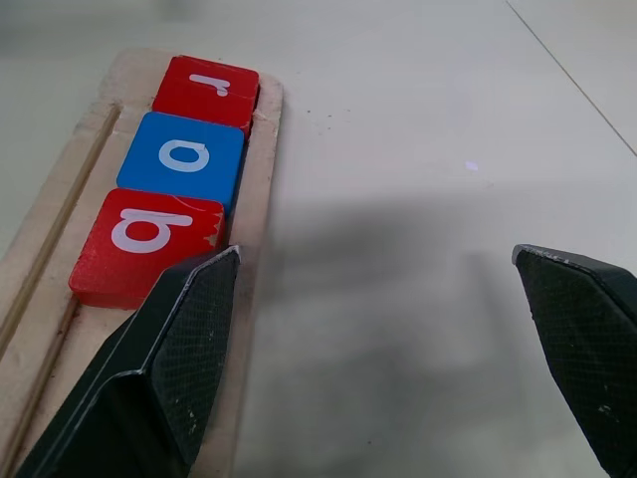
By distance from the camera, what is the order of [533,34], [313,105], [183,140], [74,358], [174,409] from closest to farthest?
[174,409], [74,358], [183,140], [313,105], [533,34]

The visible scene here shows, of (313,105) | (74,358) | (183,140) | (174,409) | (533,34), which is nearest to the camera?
(174,409)

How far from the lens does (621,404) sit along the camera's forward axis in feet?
0.215

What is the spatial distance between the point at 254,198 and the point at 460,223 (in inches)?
2.85

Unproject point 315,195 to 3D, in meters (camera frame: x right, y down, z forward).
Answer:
(0.000, -0.014, 0.132)

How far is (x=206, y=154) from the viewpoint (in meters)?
0.118

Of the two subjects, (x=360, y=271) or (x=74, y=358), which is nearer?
(x=74, y=358)

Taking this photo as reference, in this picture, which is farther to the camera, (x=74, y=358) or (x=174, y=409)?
(x=74, y=358)

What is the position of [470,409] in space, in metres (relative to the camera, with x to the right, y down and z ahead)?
(0.041, 0.045, 0.102)

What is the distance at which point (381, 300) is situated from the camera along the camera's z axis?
116mm

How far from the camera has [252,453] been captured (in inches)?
3.42

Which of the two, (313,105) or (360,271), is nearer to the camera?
(360,271)

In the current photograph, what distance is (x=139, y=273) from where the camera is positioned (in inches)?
3.67

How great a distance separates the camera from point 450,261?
0.129m

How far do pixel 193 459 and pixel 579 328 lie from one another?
0.078 meters

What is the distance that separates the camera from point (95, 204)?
0.361 ft

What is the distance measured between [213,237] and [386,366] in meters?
0.058

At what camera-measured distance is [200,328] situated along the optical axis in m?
0.076

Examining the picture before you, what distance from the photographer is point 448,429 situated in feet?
0.325

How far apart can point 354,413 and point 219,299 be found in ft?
0.146

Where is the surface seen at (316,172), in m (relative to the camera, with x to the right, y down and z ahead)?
(0.001, -0.023, 0.138)

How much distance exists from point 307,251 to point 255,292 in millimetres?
21

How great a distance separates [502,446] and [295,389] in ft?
0.177
